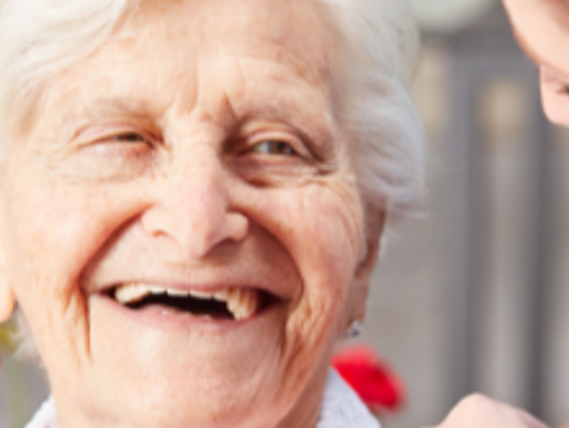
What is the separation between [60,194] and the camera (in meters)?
1.26

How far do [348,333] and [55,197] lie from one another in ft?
0.94

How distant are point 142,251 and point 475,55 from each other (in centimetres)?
204

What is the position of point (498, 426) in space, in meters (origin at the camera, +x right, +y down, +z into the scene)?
(0.14, 0.14, 1.08)

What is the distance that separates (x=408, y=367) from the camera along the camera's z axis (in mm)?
4788

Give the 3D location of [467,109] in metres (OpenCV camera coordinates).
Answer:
(0.36, -0.21, 3.27)

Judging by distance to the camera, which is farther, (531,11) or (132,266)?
(132,266)

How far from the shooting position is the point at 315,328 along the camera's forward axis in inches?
50.0

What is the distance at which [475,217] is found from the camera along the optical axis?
3424 millimetres

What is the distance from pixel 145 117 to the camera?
125 centimetres

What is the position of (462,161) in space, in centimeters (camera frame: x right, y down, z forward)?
(34, -10, 321)

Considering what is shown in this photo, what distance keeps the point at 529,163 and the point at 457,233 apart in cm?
24

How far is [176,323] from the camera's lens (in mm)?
1233

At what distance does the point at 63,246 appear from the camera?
125 cm

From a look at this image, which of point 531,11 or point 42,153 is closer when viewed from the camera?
point 531,11

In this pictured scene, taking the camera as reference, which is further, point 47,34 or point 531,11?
point 47,34

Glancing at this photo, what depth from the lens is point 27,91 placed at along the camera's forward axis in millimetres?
1277

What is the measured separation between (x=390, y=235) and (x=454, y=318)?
206 centimetres

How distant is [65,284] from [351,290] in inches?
9.4

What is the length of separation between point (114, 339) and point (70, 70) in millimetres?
205

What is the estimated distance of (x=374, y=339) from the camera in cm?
505
